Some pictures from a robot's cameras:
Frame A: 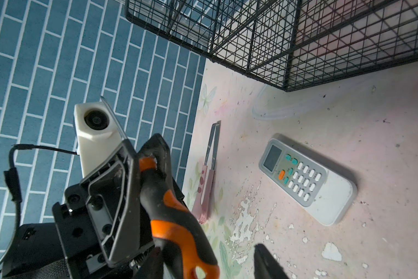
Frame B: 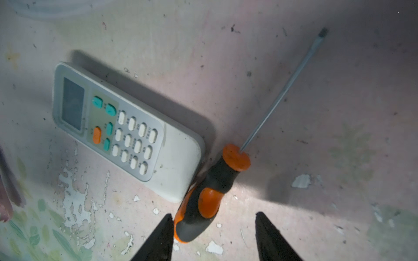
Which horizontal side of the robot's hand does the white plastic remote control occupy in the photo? Left
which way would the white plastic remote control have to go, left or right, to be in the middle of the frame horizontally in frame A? Left
